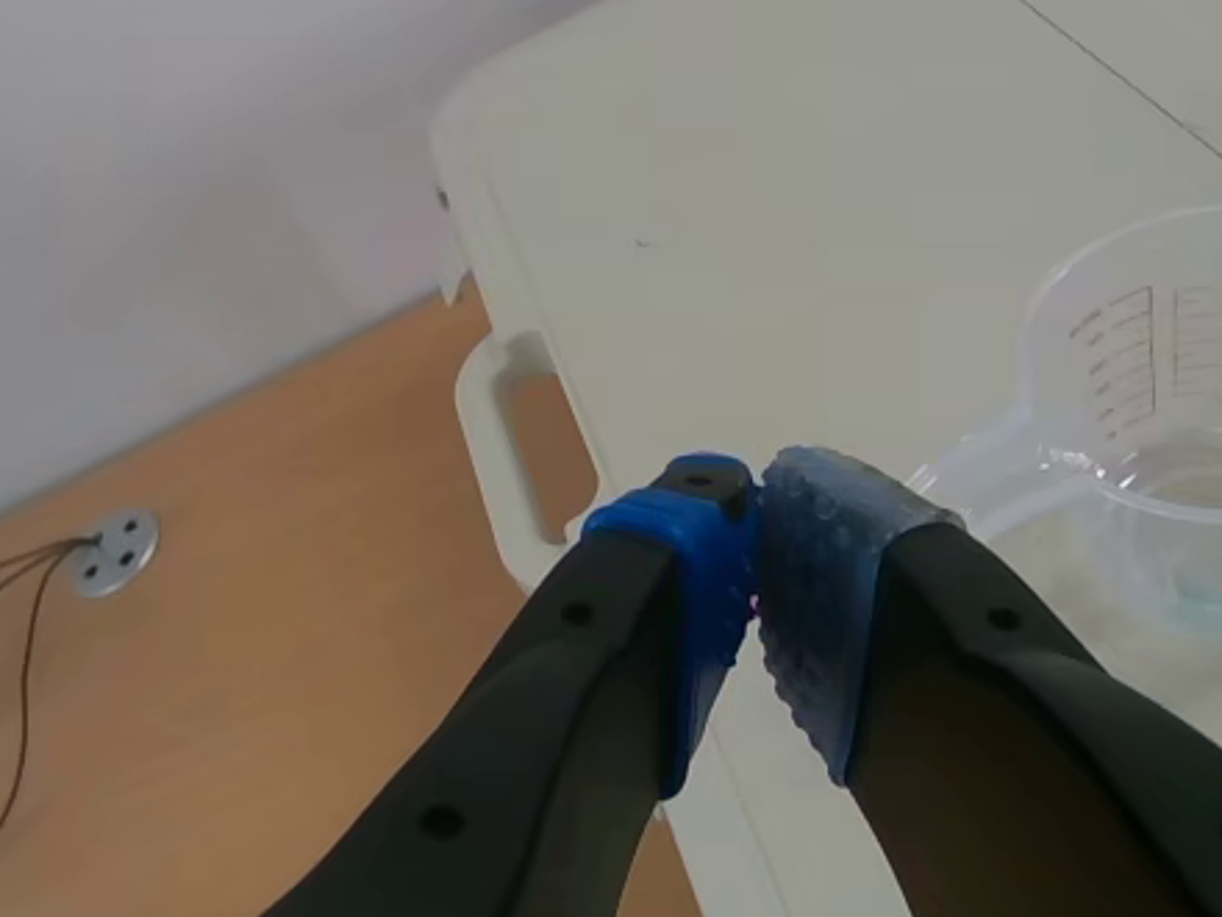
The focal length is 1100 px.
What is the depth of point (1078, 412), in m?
0.295
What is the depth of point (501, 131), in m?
0.542
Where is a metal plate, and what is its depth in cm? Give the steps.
Location: (129, 537)
Endpoints: (76, 590), (151, 515)
Size in the image = √((151 − 76)² + (590 − 515)²) = 106 px
Physical size ≈ 7.1 cm
Distance from the camera = focal length × physical size ÷ size in the image = 1100 × 7.1 ÷ 106 = 73.7 cm
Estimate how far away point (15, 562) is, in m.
0.806
